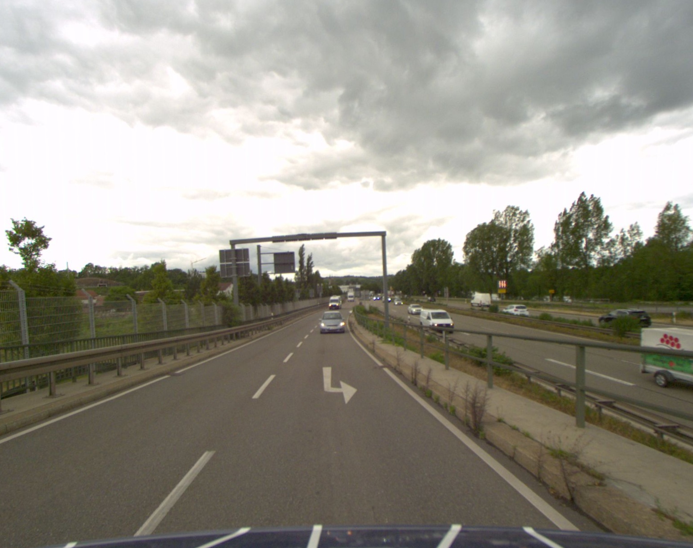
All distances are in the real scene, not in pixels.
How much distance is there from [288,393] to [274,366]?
15.6 feet

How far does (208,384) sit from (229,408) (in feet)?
10.2

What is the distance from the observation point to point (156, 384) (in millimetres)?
10049

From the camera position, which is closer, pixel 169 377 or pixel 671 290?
pixel 169 377

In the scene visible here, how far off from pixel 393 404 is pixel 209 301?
20.3 metres

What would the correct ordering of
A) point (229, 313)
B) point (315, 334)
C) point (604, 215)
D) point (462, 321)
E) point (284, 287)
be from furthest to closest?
point (604, 215) > point (284, 287) > point (462, 321) > point (315, 334) > point (229, 313)

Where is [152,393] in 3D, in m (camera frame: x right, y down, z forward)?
(-4.54, 2.76, 8.93)

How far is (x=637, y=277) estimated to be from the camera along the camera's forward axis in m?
68.9

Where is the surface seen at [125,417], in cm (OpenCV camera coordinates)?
(-394, 252, 669)

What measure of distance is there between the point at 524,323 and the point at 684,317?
1484 centimetres

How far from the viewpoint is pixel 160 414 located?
688cm

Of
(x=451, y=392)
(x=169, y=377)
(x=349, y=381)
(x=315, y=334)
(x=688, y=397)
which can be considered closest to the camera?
(x=451, y=392)

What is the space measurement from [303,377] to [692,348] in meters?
13.5

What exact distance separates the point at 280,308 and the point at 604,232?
188ft

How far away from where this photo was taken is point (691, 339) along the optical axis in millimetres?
14790

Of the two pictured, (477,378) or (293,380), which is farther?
(477,378)

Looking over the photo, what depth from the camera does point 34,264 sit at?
1046 cm

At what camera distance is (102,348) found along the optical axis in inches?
406

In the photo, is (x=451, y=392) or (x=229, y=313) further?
(x=229, y=313)

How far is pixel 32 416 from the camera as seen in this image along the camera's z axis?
6.35m

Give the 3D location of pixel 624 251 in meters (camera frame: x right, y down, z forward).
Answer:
(46.38, -3.37, 74.07)

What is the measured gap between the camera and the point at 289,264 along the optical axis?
46.9 metres

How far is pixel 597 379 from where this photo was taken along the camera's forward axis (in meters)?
17.4
